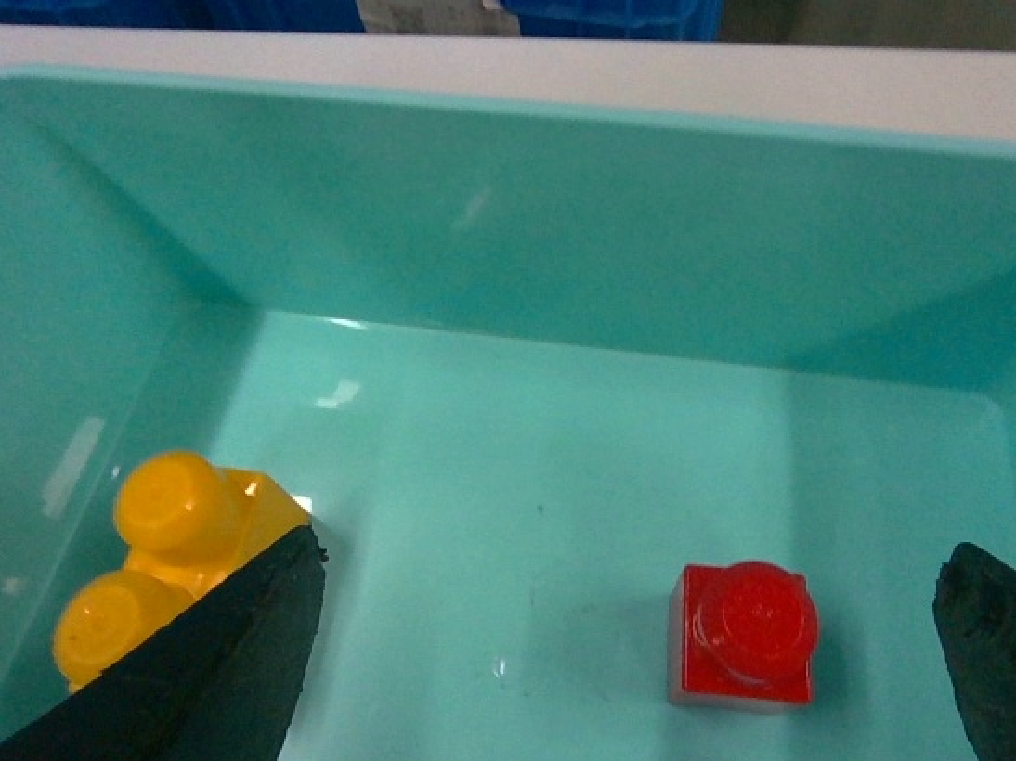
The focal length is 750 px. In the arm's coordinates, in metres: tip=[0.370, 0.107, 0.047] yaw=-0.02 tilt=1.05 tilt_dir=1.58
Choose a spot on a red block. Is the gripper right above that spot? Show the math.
Red block: pixel (745, 617)
Going straight down, the gripper lands at: (620, 691)
Offset right in the picture ≈ 0.027 m
Offset up in the picture ≈ 0.008 m
Picture right, in the arm's axes = (cos(yaw), sin(yaw)) = (cos(-0.02), sin(-0.02)) = (1.000, -0.020)
Picture up, in the arm's axes = (-sin(yaw), cos(yaw)) = (0.020, 1.000)
Move = offset right × picture right + offset up × picture up = 0.027 × (1.000, -0.020) + 0.008 × (0.020, 1.000) = (0.027, 0.007) m
Goal = tip + move = (0.370, 0.107) + (0.027, 0.007) = (0.397, 0.114) m
Distance to move = √(0.027² + 0.007²) = 0.028 m
Lined up (within 0.02 m)? 0.028 ≥ 0.02, so no
